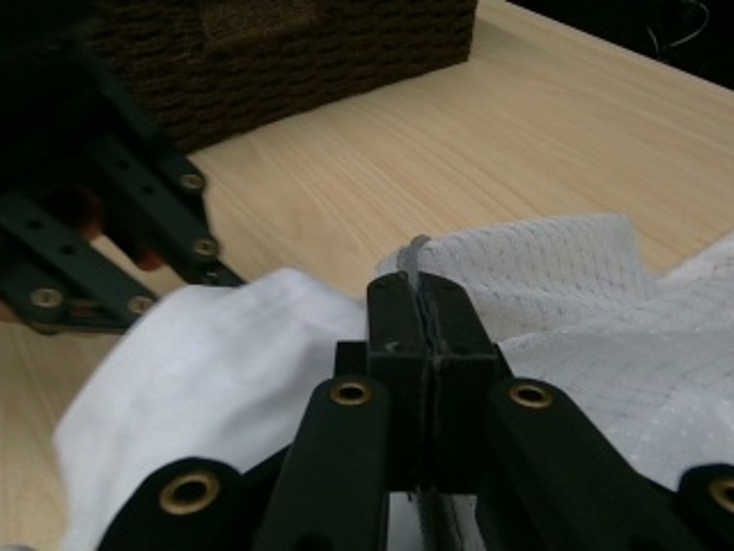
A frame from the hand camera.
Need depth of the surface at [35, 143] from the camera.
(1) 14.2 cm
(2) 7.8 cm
1

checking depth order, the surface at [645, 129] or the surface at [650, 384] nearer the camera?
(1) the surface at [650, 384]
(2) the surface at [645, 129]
1

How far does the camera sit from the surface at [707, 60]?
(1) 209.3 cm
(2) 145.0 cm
2

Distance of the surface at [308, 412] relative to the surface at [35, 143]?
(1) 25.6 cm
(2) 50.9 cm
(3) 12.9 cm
3

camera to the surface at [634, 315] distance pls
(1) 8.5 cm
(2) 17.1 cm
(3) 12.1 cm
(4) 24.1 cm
4

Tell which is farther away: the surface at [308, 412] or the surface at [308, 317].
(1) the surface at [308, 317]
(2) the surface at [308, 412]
1

